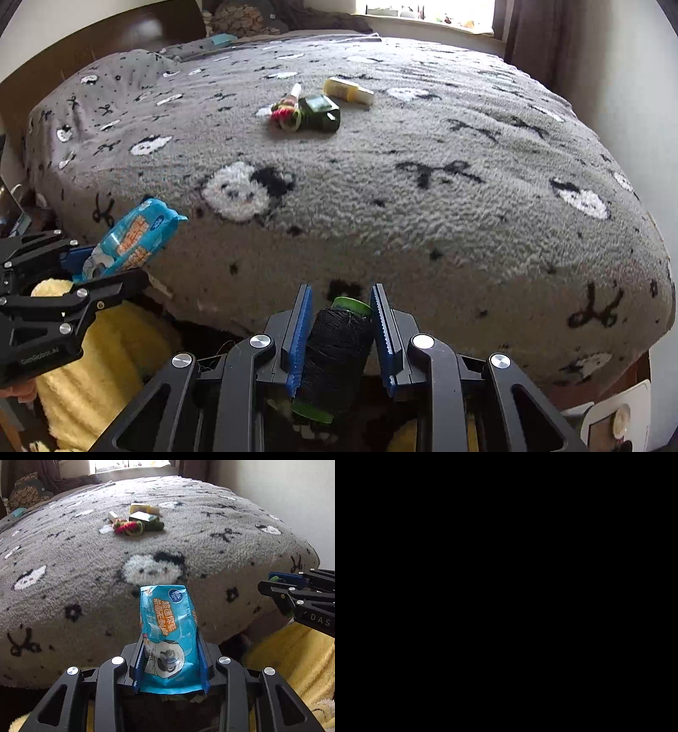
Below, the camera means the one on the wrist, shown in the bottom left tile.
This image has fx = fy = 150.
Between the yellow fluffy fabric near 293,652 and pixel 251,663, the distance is 16 cm.
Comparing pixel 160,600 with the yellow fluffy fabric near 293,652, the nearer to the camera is pixel 160,600.
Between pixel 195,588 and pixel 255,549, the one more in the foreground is pixel 195,588.
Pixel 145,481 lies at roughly 93 cm from the camera.
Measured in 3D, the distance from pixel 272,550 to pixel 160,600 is 30 cm.
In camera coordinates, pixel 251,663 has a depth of 40 cm.
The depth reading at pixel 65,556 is 25 cm.
